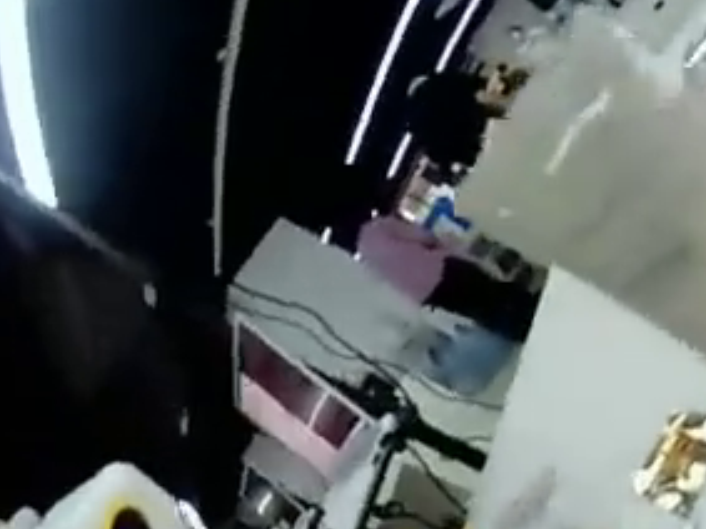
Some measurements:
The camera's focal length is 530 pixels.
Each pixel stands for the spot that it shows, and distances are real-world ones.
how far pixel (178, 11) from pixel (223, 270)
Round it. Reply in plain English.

It's about 9 feet.

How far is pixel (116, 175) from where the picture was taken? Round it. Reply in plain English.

10 feet, roughly.

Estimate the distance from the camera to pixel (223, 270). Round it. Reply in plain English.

Roughly 17 feet from the viewpoint.

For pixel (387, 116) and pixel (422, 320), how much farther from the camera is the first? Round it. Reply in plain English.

I'd say 4 feet.

